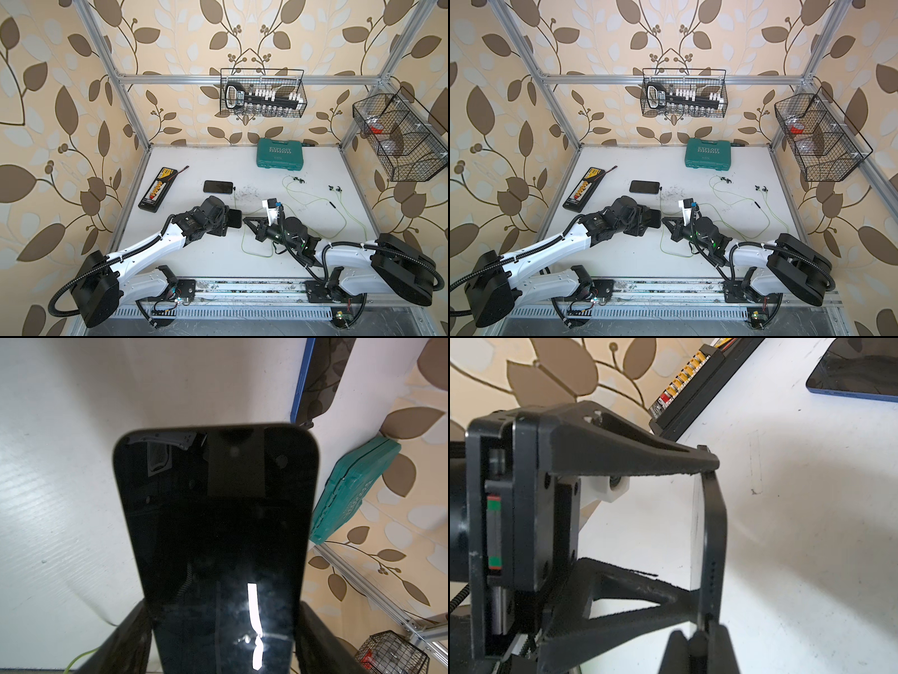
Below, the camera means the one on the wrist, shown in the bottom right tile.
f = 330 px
Operator: Let me know the depth of the spot at pixel (x=879, y=489). Answer in millimeters.
Robot: 242mm
Operator: Between the spot at pixel (x=587, y=643) and the small black plug at (x=698, y=665), which is at greater depth?
Robot: the spot at pixel (x=587, y=643)
Operator: Tell me how far into the scene the spot at pixel (x=522, y=522) sits, measured from the camera. Answer in millimeters.
Robot: 148mm
Operator: What's the length of the vector from the spot at pixel (x=879, y=489) to the small black plug at (x=698, y=665), in millimeters?
Robot: 217mm
Operator: How far is the spot at pixel (x=783, y=359) from where the picture was taken, in millimeters?
Robot: 423mm
Operator: Is the spot at pixel (x=463, y=406) farther from the camera than the spot at pixel (x=819, y=356), or is it the other way around?
Robot: the spot at pixel (x=463, y=406)
